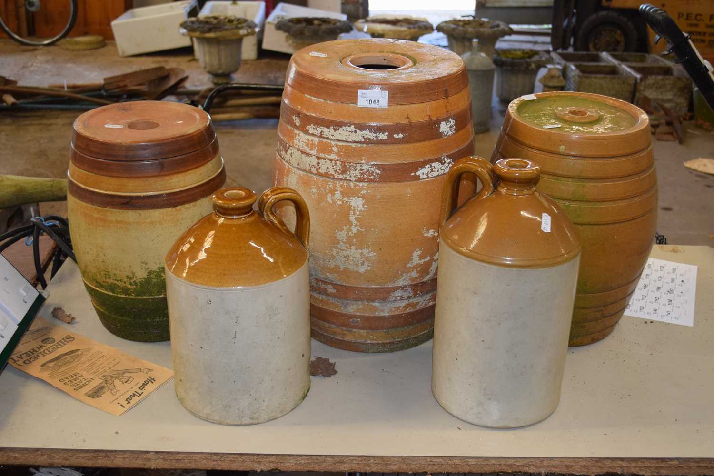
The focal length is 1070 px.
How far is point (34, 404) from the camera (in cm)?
140.8
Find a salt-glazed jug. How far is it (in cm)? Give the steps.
Pixel: (502, 297)
Edge pixels: (500, 426), (506, 161)
Size in the image = √((506 - 500)² + (426 - 161)²) = 265 px
Actual size ≈ 32.5 cm
Depth = focal length × actual size / size in the image = 1070 × 32.5 / 265 = 131.2 cm
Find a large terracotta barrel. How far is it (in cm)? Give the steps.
Pixel: (372, 182)
Edge pixels: (371, 351), (375, 38)
Size in the image = √((375 - 371)² + (351 - 38)²) = 313 px
Actual size ≈ 41.3 cm
Depth = focal length × actual size / size in the image = 1070 × 41.3 / 313 = 141.2 cm
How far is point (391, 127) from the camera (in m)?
1.367
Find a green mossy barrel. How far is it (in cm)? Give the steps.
Pixel: (592, 192)
Edge pixels: (566, 91), (613, 329)
Size in the image = √((613 - 566)² + (329 - 91)²) = 243 px
Actual size ≈ 32.1 cm
Depth = focal length × actual size / size in the image = 1070 × 32.1 / 243 = 141.3 cm
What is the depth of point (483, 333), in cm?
131.5
